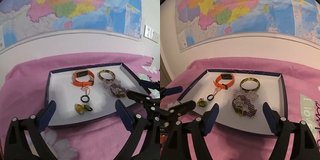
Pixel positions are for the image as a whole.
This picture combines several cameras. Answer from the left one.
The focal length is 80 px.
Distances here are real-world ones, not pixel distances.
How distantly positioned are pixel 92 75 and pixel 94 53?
0.14 meters

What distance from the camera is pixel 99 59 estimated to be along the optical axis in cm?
34.5

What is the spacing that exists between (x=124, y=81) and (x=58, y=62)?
28.3 centimetres

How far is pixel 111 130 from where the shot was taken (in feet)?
0.43

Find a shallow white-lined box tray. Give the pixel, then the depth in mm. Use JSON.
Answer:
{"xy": [127, 72], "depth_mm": 266}

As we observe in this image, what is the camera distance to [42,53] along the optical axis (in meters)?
0.31

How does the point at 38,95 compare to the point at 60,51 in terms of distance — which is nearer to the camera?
the point at 38,95

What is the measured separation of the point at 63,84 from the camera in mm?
240

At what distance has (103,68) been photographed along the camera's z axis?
28.7cm

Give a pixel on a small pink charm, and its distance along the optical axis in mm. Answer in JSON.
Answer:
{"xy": [85, 89], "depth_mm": 218}

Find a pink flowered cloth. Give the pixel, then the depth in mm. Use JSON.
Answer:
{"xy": [27, 78], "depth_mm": 270}

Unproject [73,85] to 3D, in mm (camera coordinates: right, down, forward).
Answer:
(-21, 17, 236)

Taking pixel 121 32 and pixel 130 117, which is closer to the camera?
pixel 130 117

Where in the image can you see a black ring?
[84, 98]

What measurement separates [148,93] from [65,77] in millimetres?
293

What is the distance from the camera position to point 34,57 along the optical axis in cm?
30.7

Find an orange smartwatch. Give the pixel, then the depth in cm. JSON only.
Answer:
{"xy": [83, 78], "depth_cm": 25.8}

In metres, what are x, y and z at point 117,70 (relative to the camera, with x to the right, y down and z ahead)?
(0.158, -0.040, 0.294)

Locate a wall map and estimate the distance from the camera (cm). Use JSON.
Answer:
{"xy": [62, 16], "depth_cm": 21.7}

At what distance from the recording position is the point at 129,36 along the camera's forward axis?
0.988 ft

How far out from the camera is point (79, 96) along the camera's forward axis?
0.20m

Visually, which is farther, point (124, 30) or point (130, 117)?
point (124, 30)

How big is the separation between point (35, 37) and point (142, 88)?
466 millimetres
